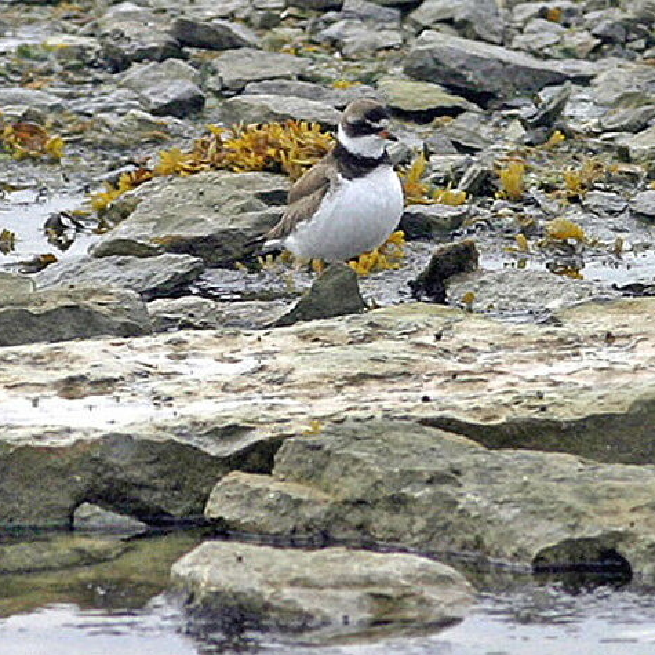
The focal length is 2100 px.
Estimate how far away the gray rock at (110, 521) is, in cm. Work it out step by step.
Edge pixels: (72, 515), (147, 530)
Real span ≈ 31.6 cm
Span in the image = sqrt((147 - 72)^2 + (530 - 515)^2) = 76 px
Depth = focal length * real span / span in the image = 2100 * 31.6 / 76 = 873.2 cm
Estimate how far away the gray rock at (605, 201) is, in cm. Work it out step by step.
Edge pixels: (583, 199), (628, 207)
Real span ≈ 32.8 cm
Span in the image = sqrt((628 - 583)^2 + (207 - 199)^2) = 46 px
Depth = focal length * real span / span in the image = 2100 * 32.8 / 46 = 1497.4 cm
